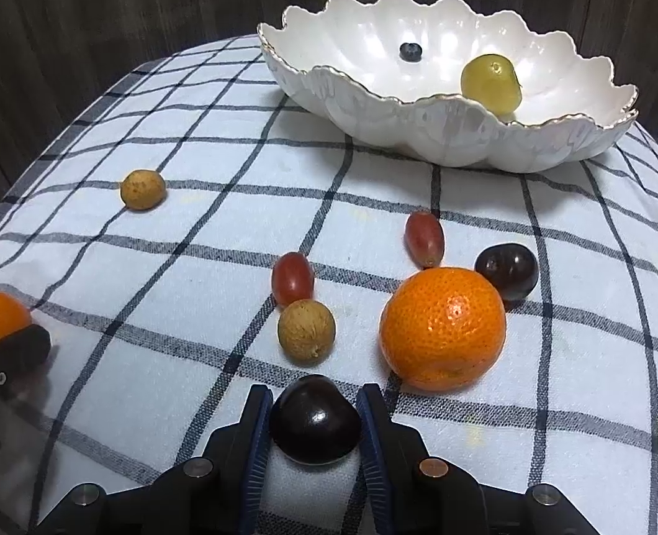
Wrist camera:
Prompt: For this image, determine the depth of the spot at pixel (x=411, y=199). In millimeters, please. Leave out the unit.
Response: 210

Prompt: What's the length of the vector from the spot at pixel (x=411, y=199) to the spot at pixel (x=622, y=148), in millimeters? Leave out the unit.
Response: 222

Prompt: ok so the spot at pixel (x=480, y=182) and the spot at pixel (x=513, y=393), which one is further away from the camera in this shot
Response: spot at pixel (x=480, y=182)

